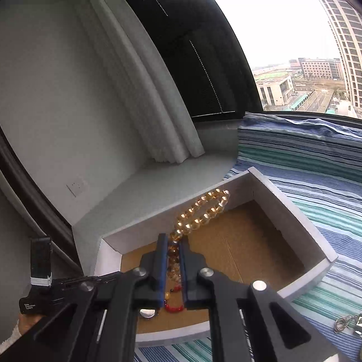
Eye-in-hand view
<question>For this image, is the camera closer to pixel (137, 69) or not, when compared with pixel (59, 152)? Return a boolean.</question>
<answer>true</answer>
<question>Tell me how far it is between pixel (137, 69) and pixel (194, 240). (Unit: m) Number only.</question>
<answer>0.705</answer>
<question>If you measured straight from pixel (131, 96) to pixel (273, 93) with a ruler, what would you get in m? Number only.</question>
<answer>0.661</answer>
